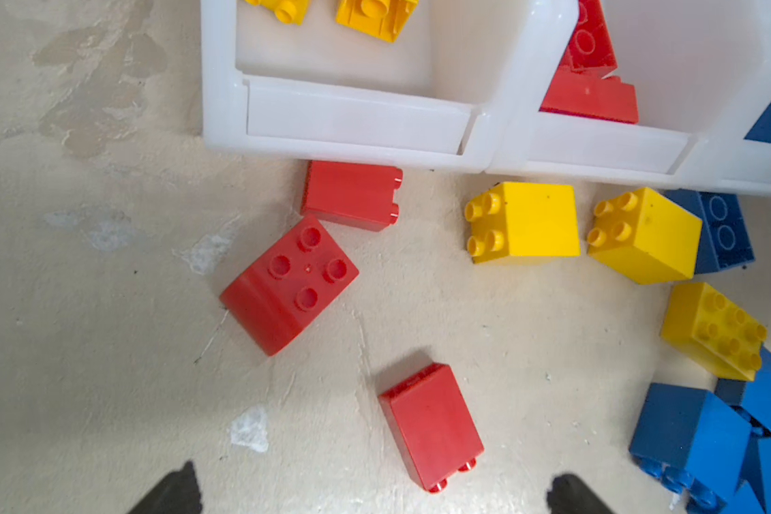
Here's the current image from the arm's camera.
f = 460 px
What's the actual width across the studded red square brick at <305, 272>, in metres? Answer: 0.031
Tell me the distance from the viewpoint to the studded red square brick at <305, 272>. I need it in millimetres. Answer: 182
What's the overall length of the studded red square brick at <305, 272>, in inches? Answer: 1.9
